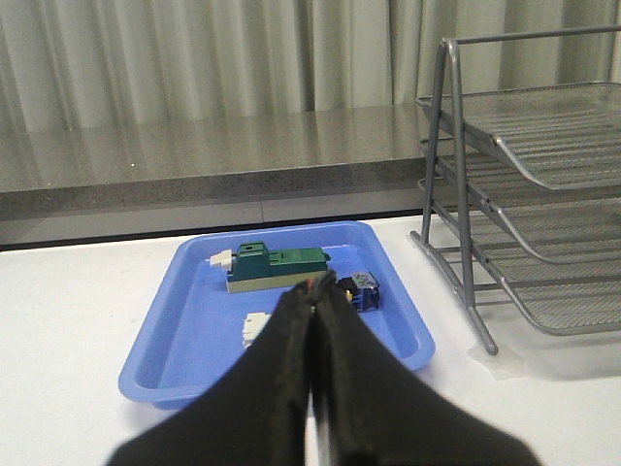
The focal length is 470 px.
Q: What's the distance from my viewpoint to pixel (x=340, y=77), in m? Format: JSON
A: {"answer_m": 1.279}
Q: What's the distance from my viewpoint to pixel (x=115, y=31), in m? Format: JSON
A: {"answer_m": 1.196}
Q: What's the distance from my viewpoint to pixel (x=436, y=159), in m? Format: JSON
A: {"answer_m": 0.558}
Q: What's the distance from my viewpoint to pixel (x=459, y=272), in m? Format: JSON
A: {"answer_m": 0.555}
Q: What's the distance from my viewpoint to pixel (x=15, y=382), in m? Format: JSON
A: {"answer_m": 0.441}
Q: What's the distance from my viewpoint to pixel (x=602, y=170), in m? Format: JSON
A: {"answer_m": 0.400}
